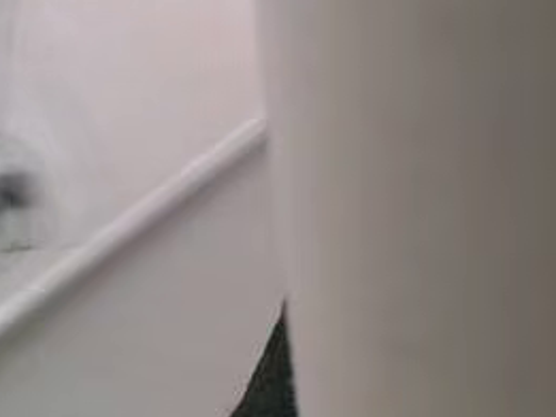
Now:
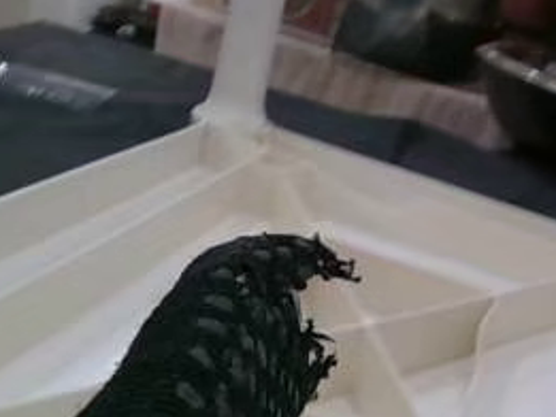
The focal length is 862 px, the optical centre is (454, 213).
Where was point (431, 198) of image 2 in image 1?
out of view
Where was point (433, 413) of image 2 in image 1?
out of view
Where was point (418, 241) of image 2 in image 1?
out of view
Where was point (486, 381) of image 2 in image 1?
out of view
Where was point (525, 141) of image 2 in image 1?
out of view
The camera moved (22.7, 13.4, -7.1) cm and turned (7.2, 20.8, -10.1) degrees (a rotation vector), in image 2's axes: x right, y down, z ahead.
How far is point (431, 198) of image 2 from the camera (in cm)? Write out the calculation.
Match in image 1: out of view, so can't triangulate
Estimated depth: about 58.2 cm
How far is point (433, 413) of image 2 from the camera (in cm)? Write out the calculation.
Match in image 1: out of view, so can't triangulate
Estimated depth: about 35.2 cm
